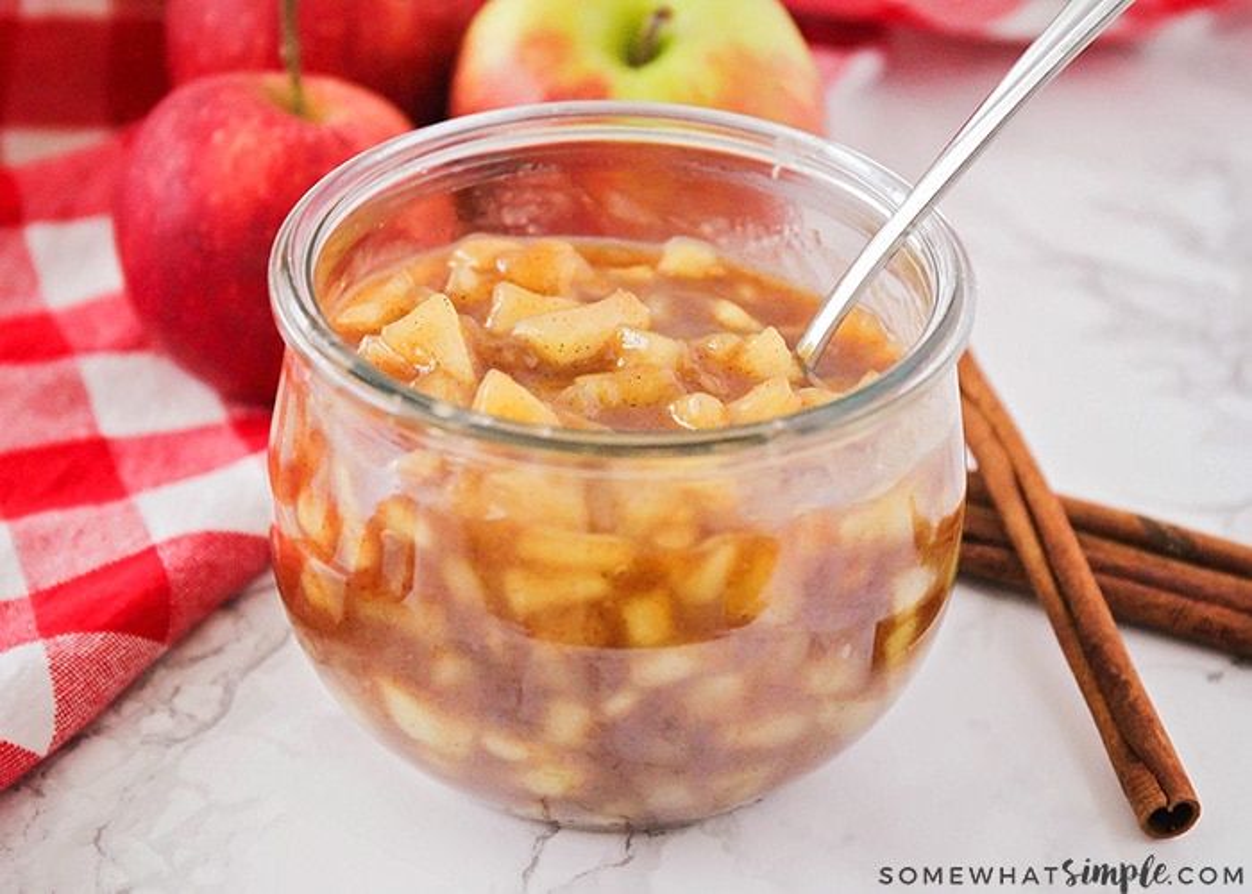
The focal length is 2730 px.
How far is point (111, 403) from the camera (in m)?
0.498
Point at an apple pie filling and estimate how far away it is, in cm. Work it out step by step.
Location: (603, 548)
Endpoints: (276, 440), (930, 623)
Size in the image = sqrt((930 - 276)**2 + (623 - 440)**2) = 679 px
Physical size ~ 9.3 cm
Distance from the camera = focal length * physical size / size in the image = 2730 * 9.3 / 679 = 37.4 cm
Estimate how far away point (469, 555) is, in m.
0.360
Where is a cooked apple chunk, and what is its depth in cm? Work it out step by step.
Location: (580, 328)
Endpoints: (519, 340), (646, 308)
Size in the image = sqrt((646 - 519)**2 + (340 - 308)**2) = 131 px
Physical size ~ 1.9 cm
Distance from the camera = focal length * physical size / size in the image = 2730 * 1.9 / 131 = 39.6 cm
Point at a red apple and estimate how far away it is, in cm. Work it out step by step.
Location: (229, 210)
Endpoints: (172, 353), (283, 77)
Size in the image = sqrt((283 - 172)**2 + (353 - 77)**2) = 297 px
Physical size ~ 5.3 cm
Distance from the camera = focal length * physical size / size in the image = 2730 * 5.3 / 297 = 48.7 cm
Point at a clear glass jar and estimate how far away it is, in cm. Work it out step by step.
Location: (614, 505)
Endpoints: (566, 108), (657, 826)
Size in the image = sqrt((657 - 566)**2 + (826 - 108)**2) = 724 px
Physical size ~ 9.9 cm
Distance from the camera = focal length * physical size / size in the image = 2730 * 9.9 / 724 = 37.3 cm
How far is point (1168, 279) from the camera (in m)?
0.548
